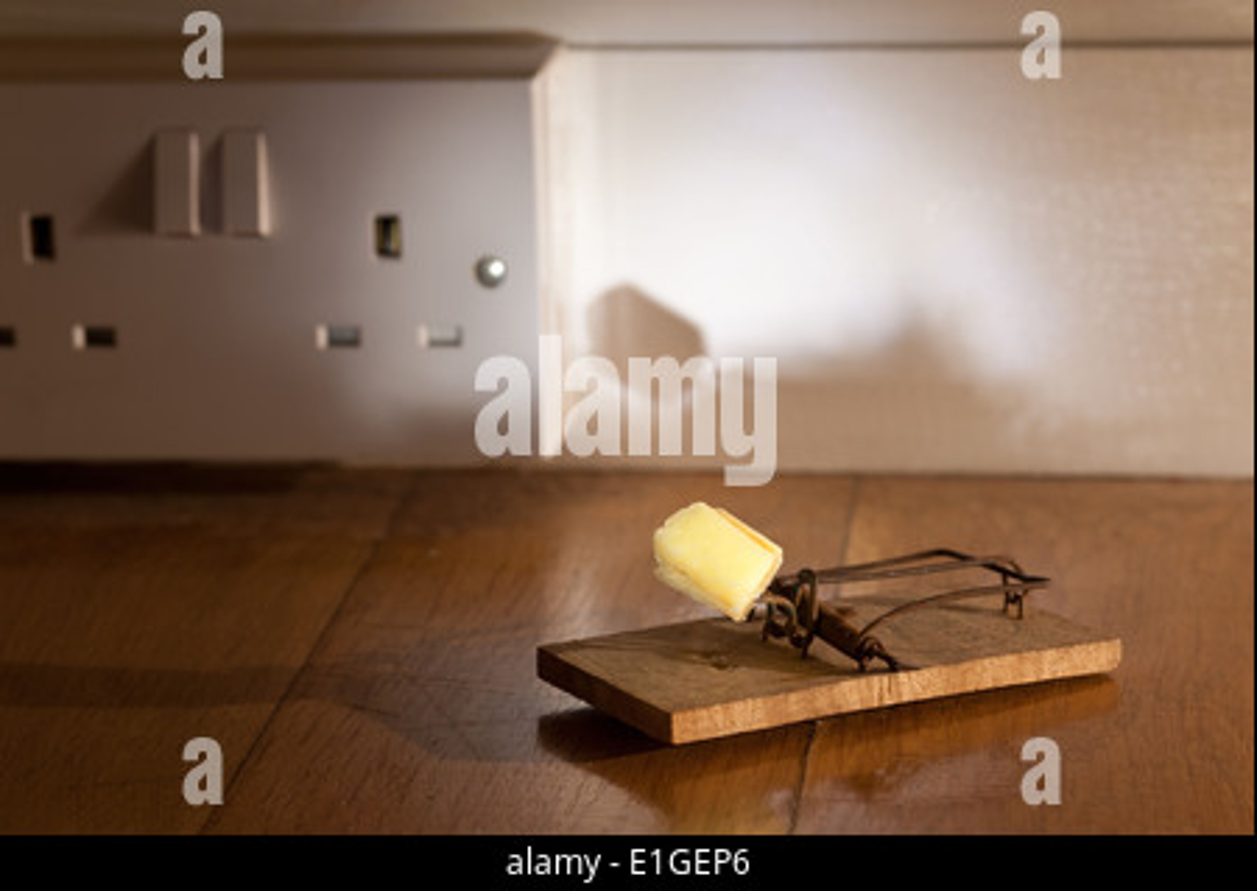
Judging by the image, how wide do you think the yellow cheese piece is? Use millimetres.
15 mm
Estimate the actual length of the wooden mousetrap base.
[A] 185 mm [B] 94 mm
B
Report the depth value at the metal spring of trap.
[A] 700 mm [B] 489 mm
B
